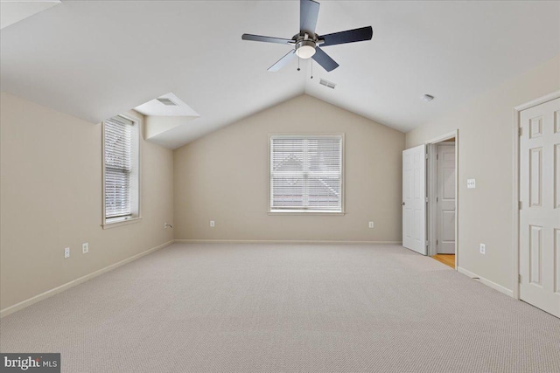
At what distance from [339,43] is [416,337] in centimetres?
257

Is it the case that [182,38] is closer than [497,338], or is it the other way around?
[497,338]

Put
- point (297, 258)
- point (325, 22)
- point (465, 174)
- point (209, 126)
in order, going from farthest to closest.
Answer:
point (209, 126) > point (297, 258) > point (465, 174) > point (325, 22)

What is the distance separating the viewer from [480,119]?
3.87 meters

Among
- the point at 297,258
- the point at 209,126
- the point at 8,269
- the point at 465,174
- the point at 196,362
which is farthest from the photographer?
the point at 209,126

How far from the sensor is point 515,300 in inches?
125

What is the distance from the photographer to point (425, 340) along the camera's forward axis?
231 cm

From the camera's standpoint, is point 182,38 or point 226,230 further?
point 226,230

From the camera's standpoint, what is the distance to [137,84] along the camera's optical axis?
356 centimetres

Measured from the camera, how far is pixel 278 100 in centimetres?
616

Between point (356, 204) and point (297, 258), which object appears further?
point (356, 204)

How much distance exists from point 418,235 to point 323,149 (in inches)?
99.1

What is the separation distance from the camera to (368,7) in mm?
3020

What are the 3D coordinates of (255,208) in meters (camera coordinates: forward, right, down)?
(6.50, -0.53, 0.47)

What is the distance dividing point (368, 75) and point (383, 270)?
285 centimetres

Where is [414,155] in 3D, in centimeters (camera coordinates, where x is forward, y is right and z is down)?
(573, 253, -59)

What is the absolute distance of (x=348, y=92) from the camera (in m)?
5.39

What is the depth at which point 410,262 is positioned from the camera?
483 centimetres

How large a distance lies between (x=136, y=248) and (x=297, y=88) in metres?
4.12

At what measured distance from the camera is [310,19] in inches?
100

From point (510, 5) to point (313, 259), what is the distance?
3.90 m

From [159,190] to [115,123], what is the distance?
5.52 feet

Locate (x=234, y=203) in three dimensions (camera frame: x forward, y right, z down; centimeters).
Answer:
(652, -99, 38)
